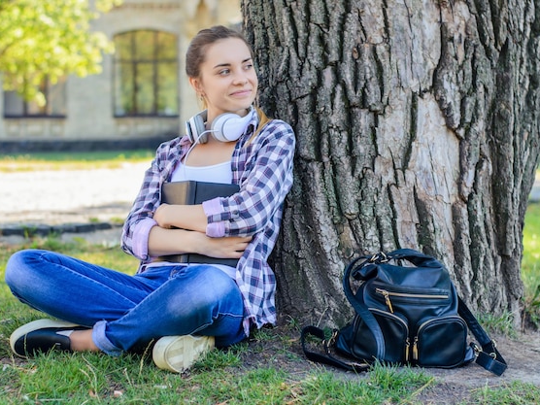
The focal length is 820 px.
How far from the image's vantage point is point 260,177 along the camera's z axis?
3344 mm

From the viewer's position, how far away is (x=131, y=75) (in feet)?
78.6

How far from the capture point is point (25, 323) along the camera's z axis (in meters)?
3.71

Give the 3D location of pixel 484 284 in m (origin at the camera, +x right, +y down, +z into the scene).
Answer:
(0.96, 0.37, 3.72)

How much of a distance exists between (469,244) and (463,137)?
48cm

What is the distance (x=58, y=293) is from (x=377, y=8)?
1779 mm

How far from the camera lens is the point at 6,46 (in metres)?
16.7

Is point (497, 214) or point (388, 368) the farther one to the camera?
point (497, 214)

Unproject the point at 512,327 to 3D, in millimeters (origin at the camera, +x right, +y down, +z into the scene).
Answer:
(1101, 570, 3757)

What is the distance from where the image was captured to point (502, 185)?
368 cm

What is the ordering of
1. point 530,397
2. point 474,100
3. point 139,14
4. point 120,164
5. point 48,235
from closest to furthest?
point 530,397 < point 474,100 < point 48,235 < point 120,164 < point 139,14

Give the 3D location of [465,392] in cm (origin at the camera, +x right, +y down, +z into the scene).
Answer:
(69, 67, 291)

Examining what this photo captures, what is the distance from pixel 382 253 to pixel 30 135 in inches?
833

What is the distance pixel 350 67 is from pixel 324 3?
302 millimetres

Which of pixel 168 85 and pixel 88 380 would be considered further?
pixel 168 85

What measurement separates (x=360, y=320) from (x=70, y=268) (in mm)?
1216

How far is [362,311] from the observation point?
10.3 feet

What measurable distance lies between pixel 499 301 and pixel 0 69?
1549cm

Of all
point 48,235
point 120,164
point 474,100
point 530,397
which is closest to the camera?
point 530,397

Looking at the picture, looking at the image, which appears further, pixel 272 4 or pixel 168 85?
pixel 168 85

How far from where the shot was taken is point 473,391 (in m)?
2.91

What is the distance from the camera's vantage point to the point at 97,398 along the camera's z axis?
9.40 ft

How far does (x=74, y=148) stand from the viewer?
905 inches
